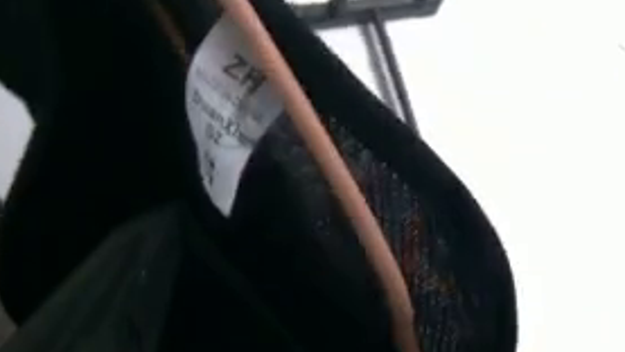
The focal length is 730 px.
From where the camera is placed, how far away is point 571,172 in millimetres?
1282

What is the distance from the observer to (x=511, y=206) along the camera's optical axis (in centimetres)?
124.0

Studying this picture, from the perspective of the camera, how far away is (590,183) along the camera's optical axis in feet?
4.21

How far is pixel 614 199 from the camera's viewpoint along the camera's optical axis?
1.28 metres

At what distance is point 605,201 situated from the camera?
50.36 inches

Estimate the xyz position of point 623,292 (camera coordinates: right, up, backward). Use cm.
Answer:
(55.1, -20.3, -123.3)

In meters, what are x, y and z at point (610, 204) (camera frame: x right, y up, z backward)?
(0.540, -0.049, -1.278)

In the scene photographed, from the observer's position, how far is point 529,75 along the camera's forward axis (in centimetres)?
132.3

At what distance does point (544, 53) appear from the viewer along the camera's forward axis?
1345mm

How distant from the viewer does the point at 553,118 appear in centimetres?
130.7

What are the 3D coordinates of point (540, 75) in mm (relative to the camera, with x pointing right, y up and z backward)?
(419, 184, -1327)

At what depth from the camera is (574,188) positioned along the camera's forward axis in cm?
127.4
